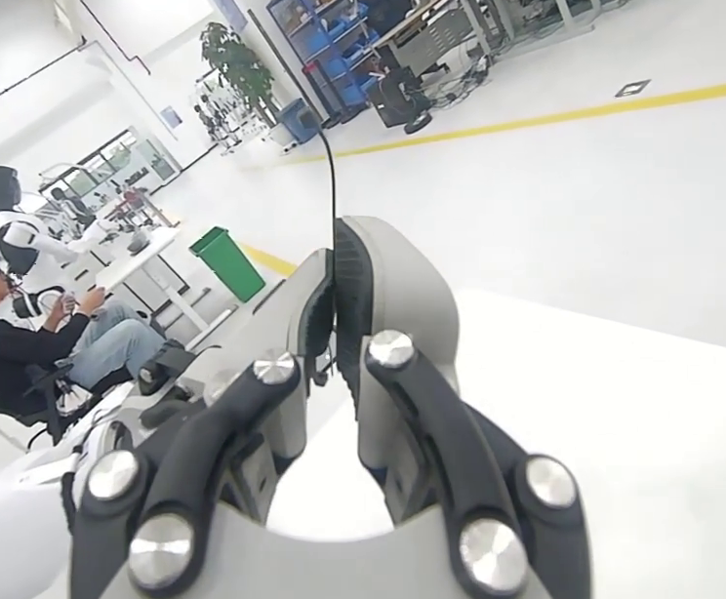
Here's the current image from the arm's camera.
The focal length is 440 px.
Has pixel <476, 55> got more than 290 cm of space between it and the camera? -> yes
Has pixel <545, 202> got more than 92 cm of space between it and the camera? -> yes
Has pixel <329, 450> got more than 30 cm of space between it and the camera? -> yes
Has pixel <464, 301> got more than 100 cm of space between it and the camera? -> no
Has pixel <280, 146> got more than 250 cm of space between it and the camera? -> yes
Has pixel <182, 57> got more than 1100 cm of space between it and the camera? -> no
